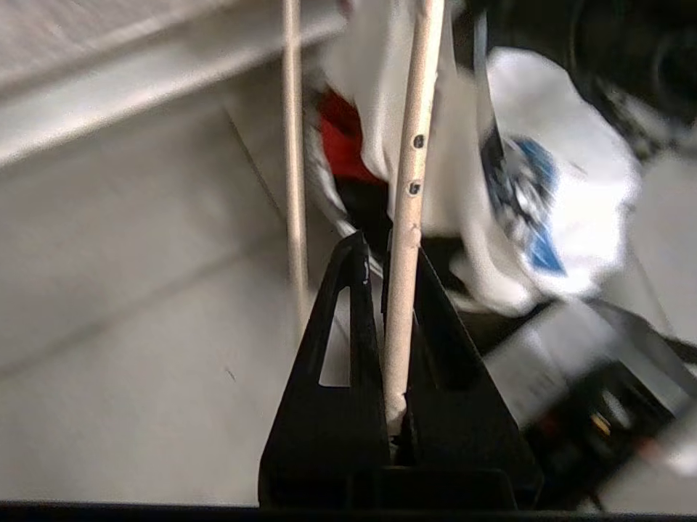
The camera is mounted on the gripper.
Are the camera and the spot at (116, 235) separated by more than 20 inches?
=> yes
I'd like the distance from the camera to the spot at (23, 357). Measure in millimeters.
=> 669 millimeters, roughly.
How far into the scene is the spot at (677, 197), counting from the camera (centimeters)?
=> Close to 100.6 centimeters.
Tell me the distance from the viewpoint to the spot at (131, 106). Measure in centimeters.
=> The spot at (131, 106) sits about 65.3 centimeters away.
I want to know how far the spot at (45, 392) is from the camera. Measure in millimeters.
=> Its depth is about 676 millimeters.
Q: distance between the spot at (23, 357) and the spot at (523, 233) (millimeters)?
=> They're about 695 millimeters apart.
